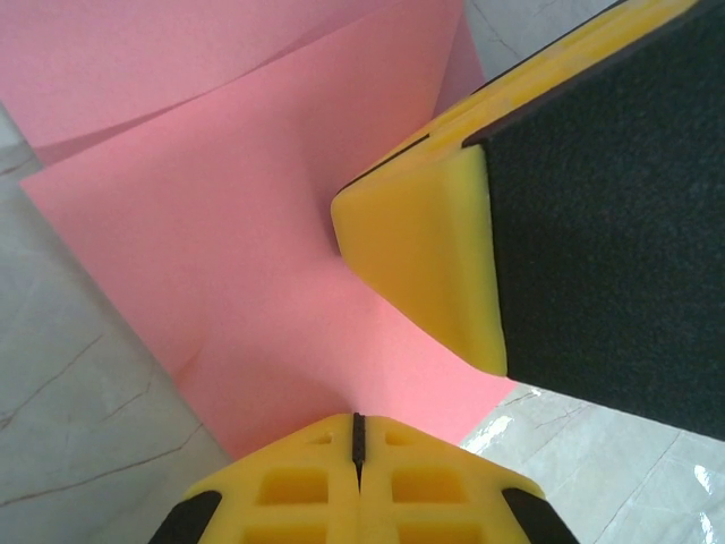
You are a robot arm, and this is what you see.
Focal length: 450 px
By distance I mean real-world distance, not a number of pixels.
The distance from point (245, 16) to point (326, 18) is 0.017 m.
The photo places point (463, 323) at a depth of 0.065 m.
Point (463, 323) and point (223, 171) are 0.048 m apart.
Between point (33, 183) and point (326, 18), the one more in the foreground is point (33, 183).
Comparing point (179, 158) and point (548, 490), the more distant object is point (548, 490).
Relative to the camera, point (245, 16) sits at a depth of 0.079 m.
